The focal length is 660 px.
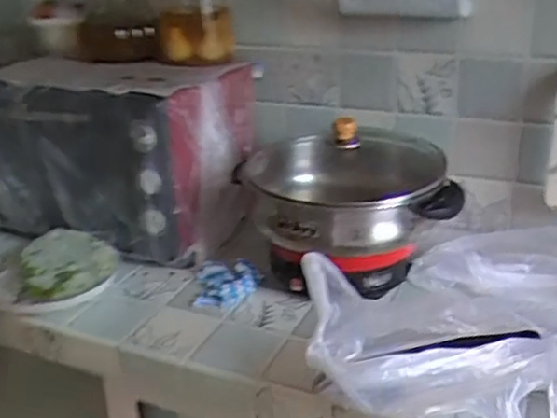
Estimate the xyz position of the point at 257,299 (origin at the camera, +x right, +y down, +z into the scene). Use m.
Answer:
(-0.032, 0.133, 0.973)

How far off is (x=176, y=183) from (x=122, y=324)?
233 mm

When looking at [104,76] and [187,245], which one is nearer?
[187,245]

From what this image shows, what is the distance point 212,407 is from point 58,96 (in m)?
0.519

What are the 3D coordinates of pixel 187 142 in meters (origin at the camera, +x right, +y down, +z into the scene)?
(-0.143, -0.104, 1.023)

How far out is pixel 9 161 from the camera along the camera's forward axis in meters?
1.080

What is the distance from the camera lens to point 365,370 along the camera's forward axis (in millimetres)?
703

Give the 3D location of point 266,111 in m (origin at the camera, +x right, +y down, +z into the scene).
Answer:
(-0.024, -0.190, 1.278)

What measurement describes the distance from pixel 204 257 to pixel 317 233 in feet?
0.911

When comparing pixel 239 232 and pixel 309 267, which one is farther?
pixel 239 232

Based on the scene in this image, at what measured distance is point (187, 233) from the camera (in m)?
1.063

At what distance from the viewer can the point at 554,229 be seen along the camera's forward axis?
1.077m

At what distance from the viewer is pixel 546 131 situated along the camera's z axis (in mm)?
1108

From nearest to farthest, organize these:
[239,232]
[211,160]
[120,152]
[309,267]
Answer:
1. [309,267]
2. [120,152]
3. [211,160]
4. [239,232]

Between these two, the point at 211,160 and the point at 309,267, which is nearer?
the point at 309,267

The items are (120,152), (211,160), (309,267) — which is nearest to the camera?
(309,267)

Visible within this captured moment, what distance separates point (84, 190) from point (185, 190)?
164mm

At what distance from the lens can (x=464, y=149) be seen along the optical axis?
3.722 feet

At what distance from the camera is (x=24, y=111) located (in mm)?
1036

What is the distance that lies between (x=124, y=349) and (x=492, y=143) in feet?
2.244

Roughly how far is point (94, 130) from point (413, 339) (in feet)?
1.877

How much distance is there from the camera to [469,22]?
1085 mm

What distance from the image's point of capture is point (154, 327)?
2.980 ft
